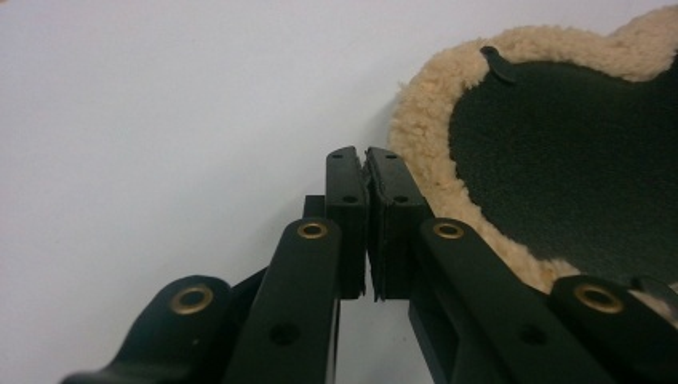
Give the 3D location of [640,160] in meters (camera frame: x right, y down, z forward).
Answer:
(0.127, -0.013, 0.145)

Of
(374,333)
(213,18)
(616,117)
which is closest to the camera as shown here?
(374,333)

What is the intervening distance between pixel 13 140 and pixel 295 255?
16.5 centimetres

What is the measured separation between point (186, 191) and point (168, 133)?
1.31 inches

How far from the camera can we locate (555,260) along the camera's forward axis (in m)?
0.117

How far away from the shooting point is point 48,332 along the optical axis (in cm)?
11.4

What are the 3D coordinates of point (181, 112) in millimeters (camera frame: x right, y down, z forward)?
(-74, -37, 162)

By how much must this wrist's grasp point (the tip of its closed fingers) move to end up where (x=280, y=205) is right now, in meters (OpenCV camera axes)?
(-0.028, 0.010, 0.031)

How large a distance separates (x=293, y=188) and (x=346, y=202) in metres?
0.063

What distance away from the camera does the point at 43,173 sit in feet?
0.475

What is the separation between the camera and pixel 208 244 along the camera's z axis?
0.130m

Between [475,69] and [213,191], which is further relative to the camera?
[475,69]

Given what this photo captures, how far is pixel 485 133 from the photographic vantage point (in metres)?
0.148

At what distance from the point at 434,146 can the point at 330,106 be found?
0.179 feet

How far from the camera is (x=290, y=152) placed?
0.495 feet

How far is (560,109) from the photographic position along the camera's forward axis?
0.159m

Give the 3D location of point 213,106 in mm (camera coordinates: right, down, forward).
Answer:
(-60, -41, 164)

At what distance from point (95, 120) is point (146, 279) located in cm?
8.6

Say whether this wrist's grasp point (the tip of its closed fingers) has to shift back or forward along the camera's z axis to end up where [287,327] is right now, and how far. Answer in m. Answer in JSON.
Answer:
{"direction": "back", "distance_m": 0.054}

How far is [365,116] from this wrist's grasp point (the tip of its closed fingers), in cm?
6.2

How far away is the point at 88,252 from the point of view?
12.8cm

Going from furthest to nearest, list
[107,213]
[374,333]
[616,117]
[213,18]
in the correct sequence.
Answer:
[213,18], [616,117], [107,213], [374,333]

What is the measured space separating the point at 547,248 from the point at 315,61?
0.135m

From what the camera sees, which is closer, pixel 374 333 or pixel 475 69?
pixel 374 333

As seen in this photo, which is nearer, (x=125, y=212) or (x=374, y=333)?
(x=374, y=333)

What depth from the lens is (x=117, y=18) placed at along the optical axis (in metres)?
0.197

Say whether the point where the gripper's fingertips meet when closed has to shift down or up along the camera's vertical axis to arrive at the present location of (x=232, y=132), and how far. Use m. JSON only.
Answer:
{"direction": "up", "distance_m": 0.023}
